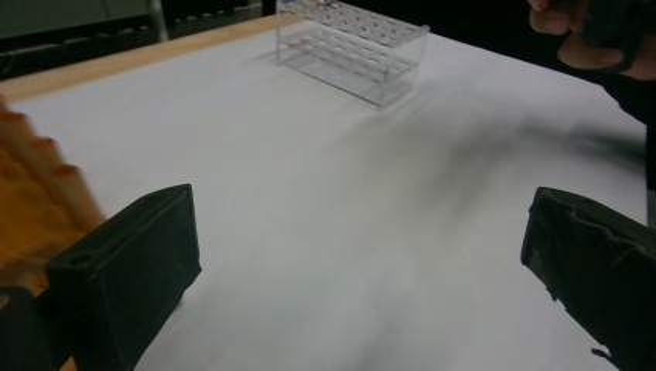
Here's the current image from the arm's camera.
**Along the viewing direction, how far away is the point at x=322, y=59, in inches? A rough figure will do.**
16

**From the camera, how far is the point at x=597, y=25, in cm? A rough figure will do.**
25

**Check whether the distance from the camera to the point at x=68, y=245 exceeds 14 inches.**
No.

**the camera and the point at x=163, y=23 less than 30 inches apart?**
No.

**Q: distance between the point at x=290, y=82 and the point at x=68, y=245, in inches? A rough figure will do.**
11

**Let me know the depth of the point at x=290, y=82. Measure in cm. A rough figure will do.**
39

